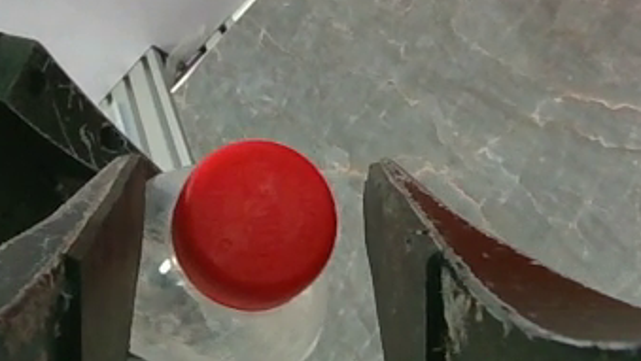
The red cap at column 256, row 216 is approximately 3 cm in width.
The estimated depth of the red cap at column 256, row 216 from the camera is 14 cm.
